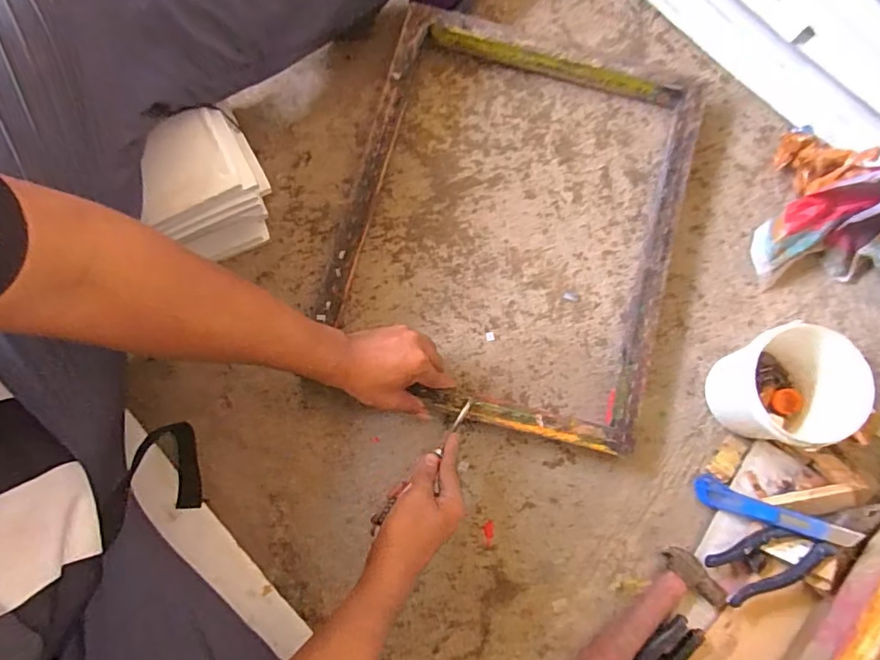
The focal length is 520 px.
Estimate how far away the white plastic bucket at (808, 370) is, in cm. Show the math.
Opposite edges: (704, 387), (876, 387)
True size across the view ≈ 19.5 cm
Apparent size = 876 - 704 = 172 px
Depth = focal length * true size / apparent size = 520 * 19.5 / 172 = 59.0 cm
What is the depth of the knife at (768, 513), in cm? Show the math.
Opposite edges: (692, 482), (858, 545)
True size across the view ≈ 20.3 cm
Apparent size = sqrt((858 - 692)^2 + (545 - 482)^2) = 178 px
Depth = focal length * true size / apparent size = 520 * 20.3 / 178 = 59.3 cm
